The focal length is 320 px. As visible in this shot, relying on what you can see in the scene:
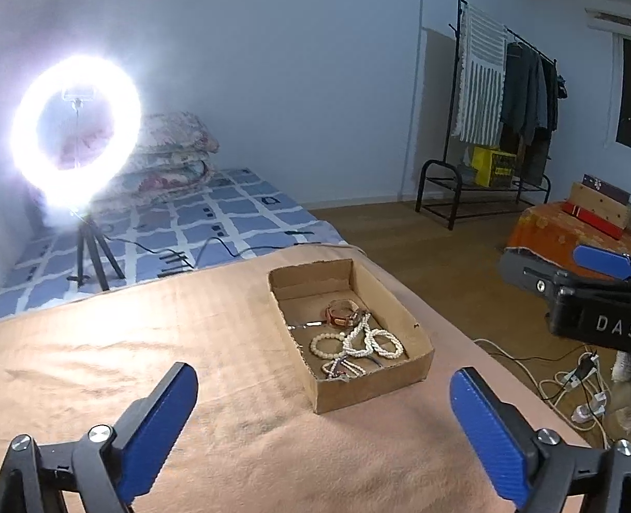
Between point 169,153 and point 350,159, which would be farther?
point 350,159

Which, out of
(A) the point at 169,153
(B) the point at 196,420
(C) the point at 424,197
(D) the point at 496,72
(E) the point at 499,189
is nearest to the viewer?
(B) the point at 196,420

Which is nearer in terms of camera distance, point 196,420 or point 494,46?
point 196,420

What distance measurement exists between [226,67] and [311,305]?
143.2 cm

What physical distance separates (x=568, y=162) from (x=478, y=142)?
127.8cm

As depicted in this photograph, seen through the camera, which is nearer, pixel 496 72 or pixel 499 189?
pixel 496 72

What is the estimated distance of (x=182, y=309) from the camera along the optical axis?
0.517m

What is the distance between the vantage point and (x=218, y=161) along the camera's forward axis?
5.265ft

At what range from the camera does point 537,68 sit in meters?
1.547

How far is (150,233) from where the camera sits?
33.14 inches

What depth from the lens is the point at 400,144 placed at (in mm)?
2092

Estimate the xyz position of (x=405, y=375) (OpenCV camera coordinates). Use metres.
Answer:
(0.113, 0.148, 0.370)

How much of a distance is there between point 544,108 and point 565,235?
1067 millimetres

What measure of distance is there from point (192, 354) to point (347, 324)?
9.47 inches

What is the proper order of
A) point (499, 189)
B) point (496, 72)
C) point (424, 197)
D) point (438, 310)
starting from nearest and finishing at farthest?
point (438, 310) < point (496, 72) < point (499, 189) < point (424, 197)

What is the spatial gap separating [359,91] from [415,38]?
0.635 meters

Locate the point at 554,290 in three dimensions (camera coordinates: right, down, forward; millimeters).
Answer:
(112, 14, 119)

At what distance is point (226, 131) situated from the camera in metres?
1.555

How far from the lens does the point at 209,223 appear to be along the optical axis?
91.8cm

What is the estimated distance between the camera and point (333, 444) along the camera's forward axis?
1.029ft

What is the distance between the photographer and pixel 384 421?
1.130ft

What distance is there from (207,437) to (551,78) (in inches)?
111.48

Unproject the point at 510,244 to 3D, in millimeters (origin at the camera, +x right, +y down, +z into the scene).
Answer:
(1075, -83, 1528)
